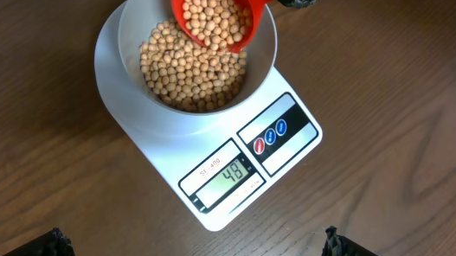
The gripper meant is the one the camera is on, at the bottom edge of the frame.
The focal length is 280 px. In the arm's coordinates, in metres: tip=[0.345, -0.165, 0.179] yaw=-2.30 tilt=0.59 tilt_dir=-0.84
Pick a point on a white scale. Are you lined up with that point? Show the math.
White scale: pixel (221, 155)
Going straight down, the gripper lands at: (185, 211)
Offset right in the picture ≈ 0.031 m
Offset up in the picture ≈ 0.053 m
Picture right, in the arm's axes = (cos(yaw), sin(yaw)) = (cos(-2.30), sin(-2.30)) = (-0.666, -0.746)
Picture up, in the arm's axes = (-sin(yaw), cos(yaw)) = (0.746, -0.666)
Move = offset right × picture right + offset up × picture up = 0.031 × (-0.666, -0.746) + 0.053 × (0.746, -0.666) = (0.019, -0.058) m
New position = tip + move = (0.345, -0.165) + (0.019, -0.058) = (0.364, -0.223) m
Length of the move = √(0.019² + (-0.058)²) = 0.061 m
Lined up (within 0.02 m)? 0.061 ≥ 0.02, so no
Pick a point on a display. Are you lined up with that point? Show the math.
Display: pixel (234, 172)
Going straight down, the gripper lands at: (185, 211)
Offset right in the picture ≈ 0.045 m
Offset up in the picture ≈ 0.038 m
Picture right, in the arm's axes = (cos(yaw), sin(yaw)) = (cos(-2.30), sin(-2.30)) = (-0.666, -0.746)
Picture up, in the arm's axes = (-sin(yaw), cos(yaw)) = (0.746, -0.666)
Move = offset right × picture right + offset up × picture up = 0.045 × (-0.666, -0.746) + 0.038 × (0.746, -0.666) = (-0.002, -0.059) m
New position = tip + move = (0.345, -0.165) + (-0.002, -0.059) = (0.343, -0.224) m
Length of the move = √((-0.002)² + (-0.059)²) = 0.059 m
Lined up (within 0.02 m)? 0.059 ≥ 0.02, so no
